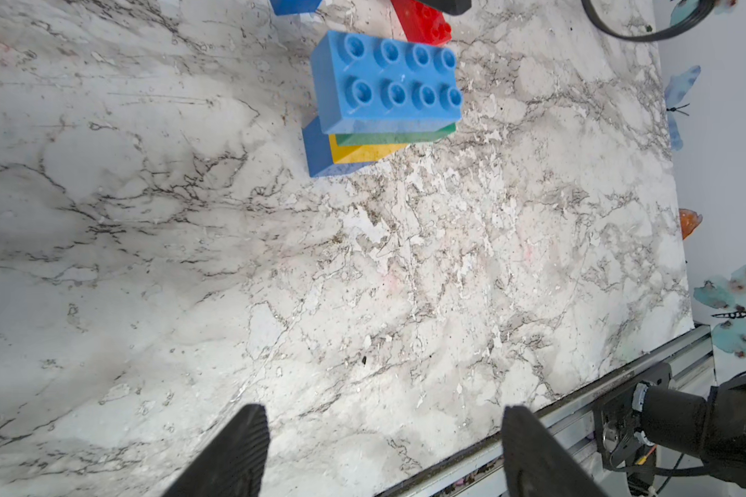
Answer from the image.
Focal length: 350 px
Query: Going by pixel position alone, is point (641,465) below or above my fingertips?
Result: Below.
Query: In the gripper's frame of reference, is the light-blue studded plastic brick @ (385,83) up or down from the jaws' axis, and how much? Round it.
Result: 7 centimeters up.
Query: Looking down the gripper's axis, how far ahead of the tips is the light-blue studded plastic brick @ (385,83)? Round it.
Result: 9 centimeters.
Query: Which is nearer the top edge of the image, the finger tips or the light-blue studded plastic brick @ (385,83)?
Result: The light-blue studded plastic brick @ (385,83).
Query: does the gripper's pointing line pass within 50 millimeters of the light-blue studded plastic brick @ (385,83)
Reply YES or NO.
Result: NO.
